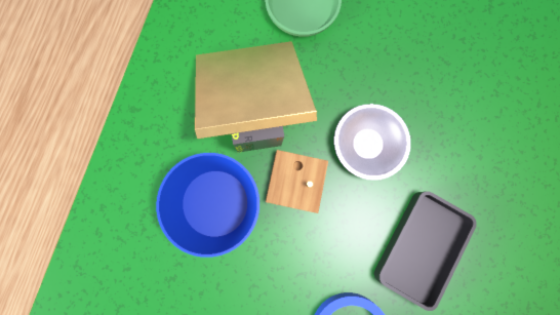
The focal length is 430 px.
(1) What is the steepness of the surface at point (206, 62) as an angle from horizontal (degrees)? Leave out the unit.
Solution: 41
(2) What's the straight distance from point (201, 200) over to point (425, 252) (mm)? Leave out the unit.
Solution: 300
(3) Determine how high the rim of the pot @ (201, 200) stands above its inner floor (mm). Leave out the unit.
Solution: 74
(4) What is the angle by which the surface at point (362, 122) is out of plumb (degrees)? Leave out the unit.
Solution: 63
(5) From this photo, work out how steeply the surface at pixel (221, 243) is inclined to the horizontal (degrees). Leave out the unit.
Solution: 79
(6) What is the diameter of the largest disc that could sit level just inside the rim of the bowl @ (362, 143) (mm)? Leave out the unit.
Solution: 90
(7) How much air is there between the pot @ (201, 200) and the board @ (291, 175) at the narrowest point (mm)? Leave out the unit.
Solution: 18
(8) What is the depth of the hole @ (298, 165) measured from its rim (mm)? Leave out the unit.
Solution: 17
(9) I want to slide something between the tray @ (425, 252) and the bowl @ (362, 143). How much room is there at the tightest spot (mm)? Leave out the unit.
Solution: 41
